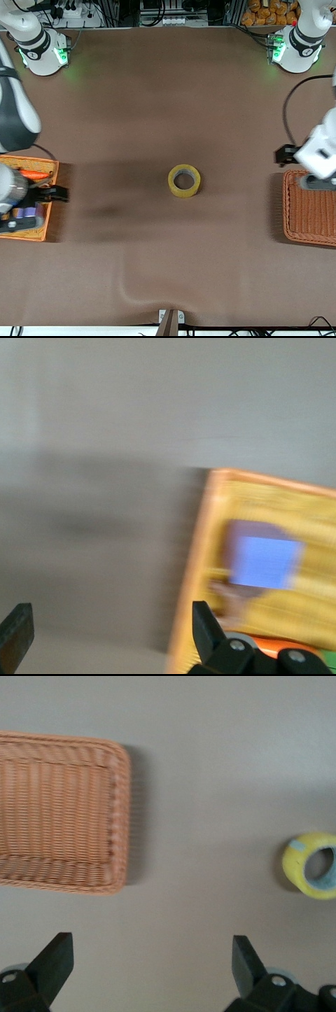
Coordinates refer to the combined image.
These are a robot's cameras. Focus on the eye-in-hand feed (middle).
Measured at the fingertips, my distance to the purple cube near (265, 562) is 207 millimetres.
